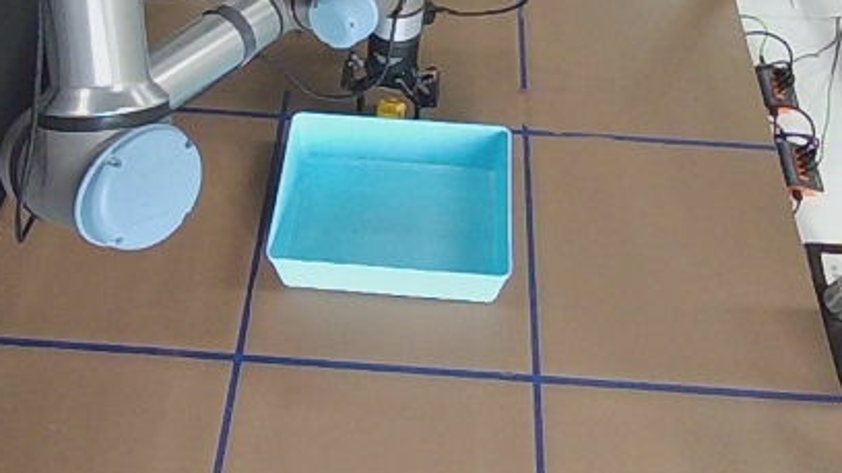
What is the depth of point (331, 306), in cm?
106.4
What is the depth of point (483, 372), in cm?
101.1
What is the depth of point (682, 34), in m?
1.362
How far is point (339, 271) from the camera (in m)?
1.023
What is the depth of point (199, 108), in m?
1.264
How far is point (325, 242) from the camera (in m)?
1.117
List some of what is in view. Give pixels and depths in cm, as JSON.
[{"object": "turquoise plastic bin", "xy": [403, 207], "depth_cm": 114.9}]
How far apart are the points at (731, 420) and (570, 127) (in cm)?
48.7
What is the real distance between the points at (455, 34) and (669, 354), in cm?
63.6
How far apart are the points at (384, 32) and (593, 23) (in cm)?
50.1
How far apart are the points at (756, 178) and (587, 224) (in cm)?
28.6
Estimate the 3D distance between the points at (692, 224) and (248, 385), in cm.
68.5
